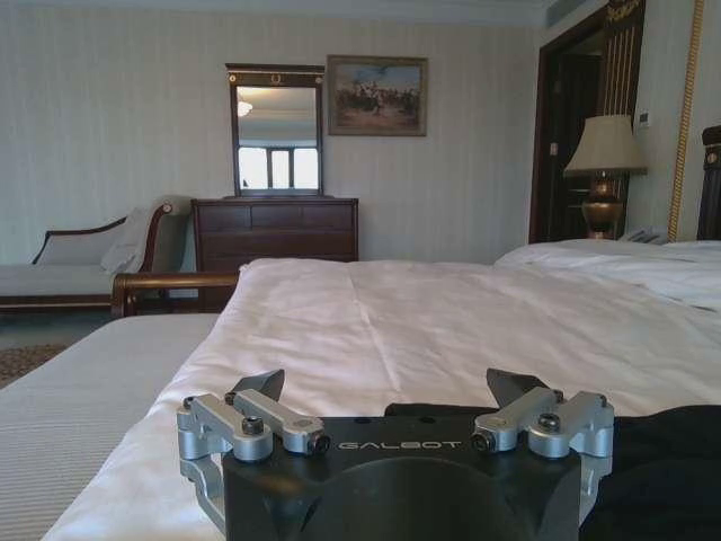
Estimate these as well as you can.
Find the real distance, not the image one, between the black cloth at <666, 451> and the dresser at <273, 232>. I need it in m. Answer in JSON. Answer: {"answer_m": 2.91}
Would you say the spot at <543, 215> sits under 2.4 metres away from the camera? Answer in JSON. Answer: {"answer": false}
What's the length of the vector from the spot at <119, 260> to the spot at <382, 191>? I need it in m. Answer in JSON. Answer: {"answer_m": 2.01}
